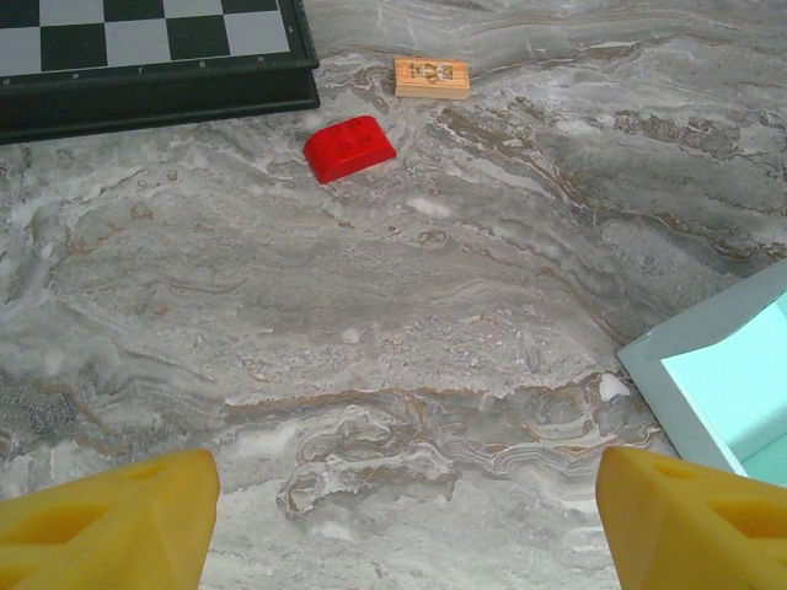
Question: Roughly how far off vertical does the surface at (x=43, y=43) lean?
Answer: 90 deg.

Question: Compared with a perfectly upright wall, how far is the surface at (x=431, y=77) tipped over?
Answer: 85 deg.

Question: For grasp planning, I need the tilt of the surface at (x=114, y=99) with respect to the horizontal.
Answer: 86 deg.

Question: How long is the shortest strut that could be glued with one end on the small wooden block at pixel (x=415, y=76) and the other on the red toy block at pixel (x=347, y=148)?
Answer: 4.3 cm.

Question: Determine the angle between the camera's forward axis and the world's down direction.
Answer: 22 deg.

